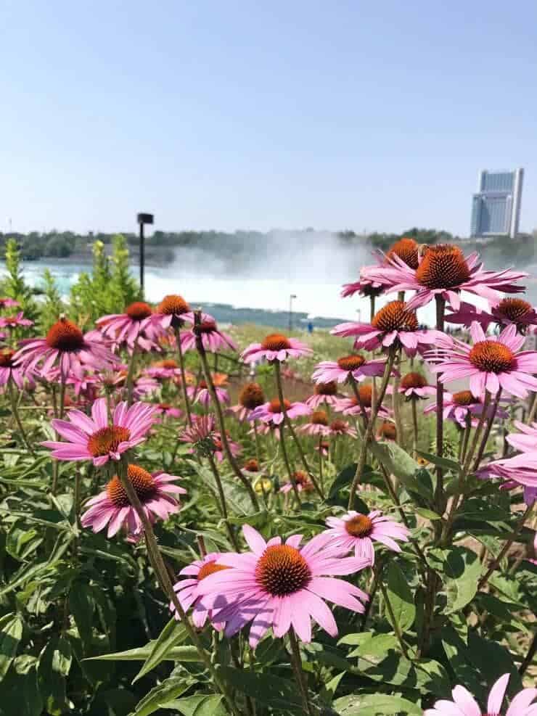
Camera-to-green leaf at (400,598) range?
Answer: Around 67.7 centimetres
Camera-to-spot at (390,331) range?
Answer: Around 70.5 centimetres
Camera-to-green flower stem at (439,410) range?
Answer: Around 68.3 centimetres
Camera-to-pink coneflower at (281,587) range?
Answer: Around 53.3 centimetres
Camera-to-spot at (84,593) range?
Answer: Around 75.8 centimetres
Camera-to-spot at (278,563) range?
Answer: Around 53.7 centimetres
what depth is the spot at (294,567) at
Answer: Around 53.8 centimetres
